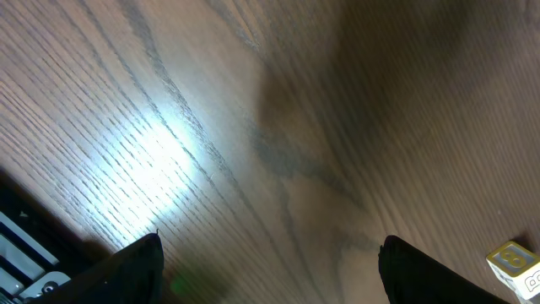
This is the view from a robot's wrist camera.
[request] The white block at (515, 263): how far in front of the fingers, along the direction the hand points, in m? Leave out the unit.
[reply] 0.104
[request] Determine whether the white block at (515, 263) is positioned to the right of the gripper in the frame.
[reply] Yes.
